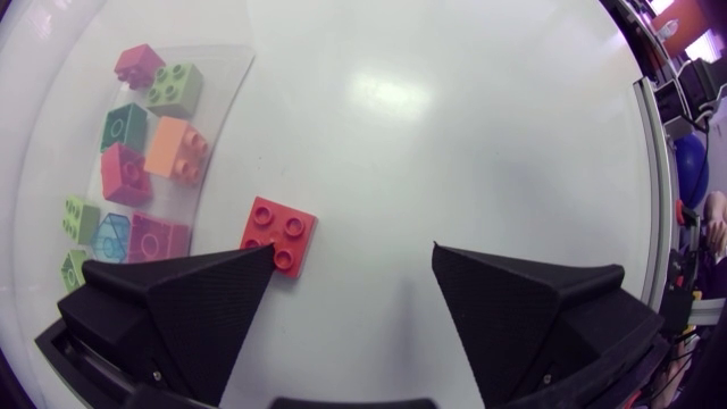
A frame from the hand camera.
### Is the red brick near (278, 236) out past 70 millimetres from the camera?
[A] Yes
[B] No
A

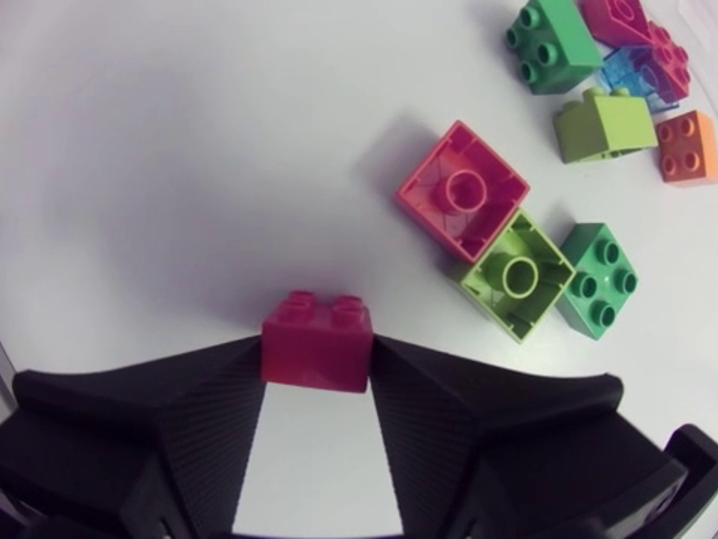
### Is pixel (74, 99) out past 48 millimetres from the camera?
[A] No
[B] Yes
B

